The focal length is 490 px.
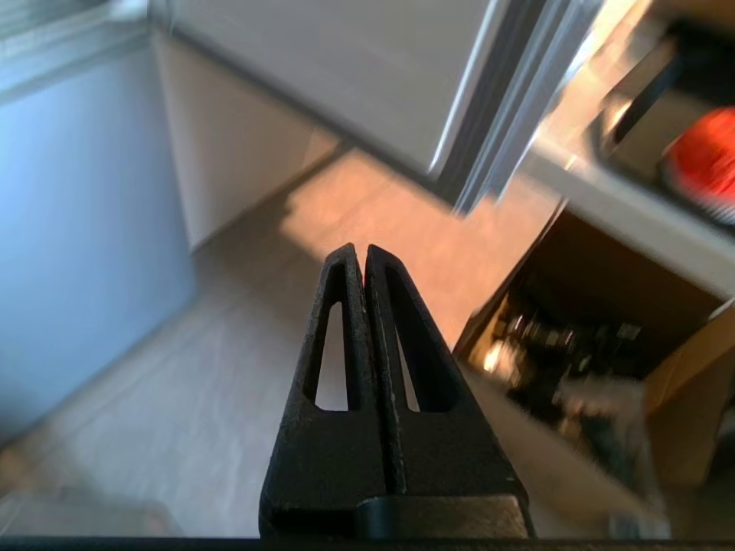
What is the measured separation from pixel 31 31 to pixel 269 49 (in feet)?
1.102

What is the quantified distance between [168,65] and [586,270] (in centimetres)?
100.5

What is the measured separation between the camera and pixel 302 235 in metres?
1.432

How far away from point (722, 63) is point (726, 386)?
639mm

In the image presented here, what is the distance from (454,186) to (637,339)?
3.253ft

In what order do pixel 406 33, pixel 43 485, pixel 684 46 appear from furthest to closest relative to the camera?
1. pixel 43 485
2. pixel 684 46
3. pixel 406 33

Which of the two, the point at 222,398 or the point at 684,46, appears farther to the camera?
the point at 222,398

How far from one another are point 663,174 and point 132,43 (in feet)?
2.289

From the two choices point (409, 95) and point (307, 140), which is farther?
point (307, 140)

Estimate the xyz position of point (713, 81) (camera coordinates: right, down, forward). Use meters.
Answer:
(0.437, -0.247, 0.668)

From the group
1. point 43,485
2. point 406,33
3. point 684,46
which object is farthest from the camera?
point 43,485

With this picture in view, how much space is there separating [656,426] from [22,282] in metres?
1.301

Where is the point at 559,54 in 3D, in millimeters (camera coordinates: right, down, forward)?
(140, -163, 376)

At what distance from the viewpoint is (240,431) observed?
1111 millimetres

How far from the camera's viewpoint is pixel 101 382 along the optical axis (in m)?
1.112

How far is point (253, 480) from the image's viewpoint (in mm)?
1047

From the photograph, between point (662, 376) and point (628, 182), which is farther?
point (662, 376)

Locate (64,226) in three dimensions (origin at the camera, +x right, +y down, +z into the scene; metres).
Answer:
(-0.506, -0.082, 0.780)

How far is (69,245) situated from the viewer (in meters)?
0.808

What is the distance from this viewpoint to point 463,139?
435mm

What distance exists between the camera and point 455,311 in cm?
138.3

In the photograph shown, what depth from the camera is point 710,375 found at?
3.555ft

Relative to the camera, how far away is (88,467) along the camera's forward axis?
3.342 ft
